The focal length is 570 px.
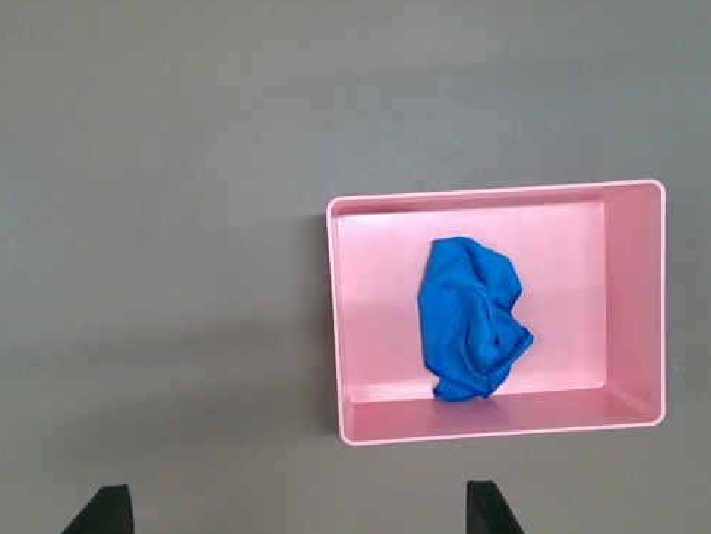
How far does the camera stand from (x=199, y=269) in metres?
0.616

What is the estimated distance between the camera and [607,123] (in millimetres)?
621

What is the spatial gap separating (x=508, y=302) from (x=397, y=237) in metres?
0.139

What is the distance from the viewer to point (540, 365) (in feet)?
2.105

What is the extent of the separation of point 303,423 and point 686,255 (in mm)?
466

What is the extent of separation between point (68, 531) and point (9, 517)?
653 millimetres

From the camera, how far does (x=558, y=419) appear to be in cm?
56.7

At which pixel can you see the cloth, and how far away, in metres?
(473, 318), 0.598 metres

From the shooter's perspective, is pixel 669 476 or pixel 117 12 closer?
pixel 117 12

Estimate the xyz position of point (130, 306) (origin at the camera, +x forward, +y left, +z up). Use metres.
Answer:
(0.616, 0.248, -0.044)

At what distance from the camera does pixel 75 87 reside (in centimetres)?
59.6

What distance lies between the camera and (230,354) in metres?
0.624

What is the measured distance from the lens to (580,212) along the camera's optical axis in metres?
0.631

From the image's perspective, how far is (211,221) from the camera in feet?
2.010

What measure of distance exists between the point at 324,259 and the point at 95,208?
254 millimetres

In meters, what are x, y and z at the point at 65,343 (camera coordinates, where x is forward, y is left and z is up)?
(0.616, 0.324, -0.085)

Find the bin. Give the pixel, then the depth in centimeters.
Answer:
(637, 302), 58.0 centimeters

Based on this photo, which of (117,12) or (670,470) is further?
(670,470)
